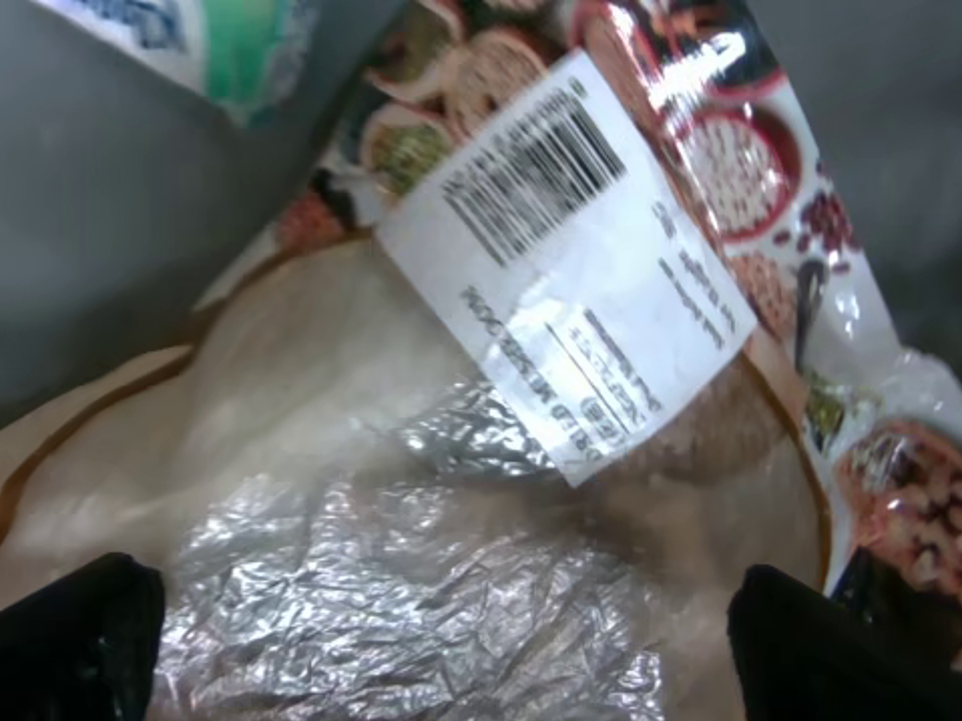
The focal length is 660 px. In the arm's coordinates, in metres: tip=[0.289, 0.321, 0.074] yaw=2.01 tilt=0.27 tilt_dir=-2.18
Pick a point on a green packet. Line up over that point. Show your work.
Green packet: pixel (219, 67)
Spot straight below the gripper: (438, 567)
Gap right in the picture ≈ -0.047 m
Gap up in the picture ≈ 0.082 m
Picture right, in the arm's axes = (cos(yaw), sin(yaw)) = (cos(2.01), sin(2.01)) = (-0.425, 0.905)
Picture up, in the arm's axes = (-sin(yaw), cos(yaw)) = (-0.905, -0.425)
Move = gap right · picture right + gap up · picture up = -0.047 · (-0.425, 0.905) + 0.082 · (-0.905, -0.425) = (-0.054, -0.077) m
Target = tip + move = (0.289, 0.321) + (-0.054, -0.077) = (0.235, 0.244) m
Distance to move = √((-0.054)² + (-0.077)²) = 0.094 m
Lined up to begin with (within 0.02 m)? 0.094 ≥ 0.02, so no
